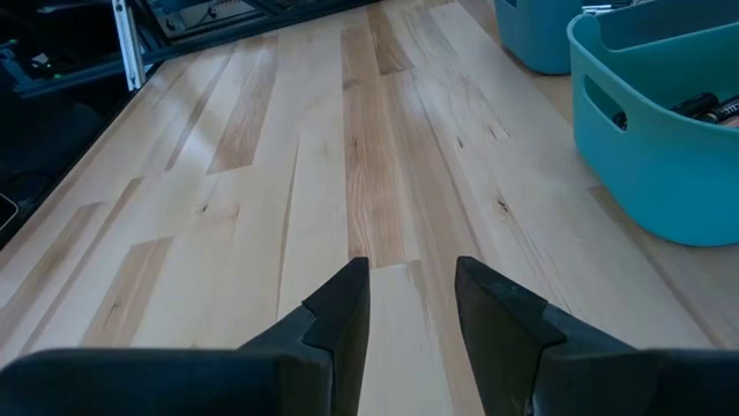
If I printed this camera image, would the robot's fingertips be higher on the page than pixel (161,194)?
No.

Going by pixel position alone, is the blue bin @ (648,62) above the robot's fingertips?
Yes.

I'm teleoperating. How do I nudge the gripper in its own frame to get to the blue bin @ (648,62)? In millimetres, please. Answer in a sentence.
The hand-frame displacement from the fingertips to the blue bin @ (648,62) is 168 millimeters right, 61 millimeters up and 168 millimeters forward.

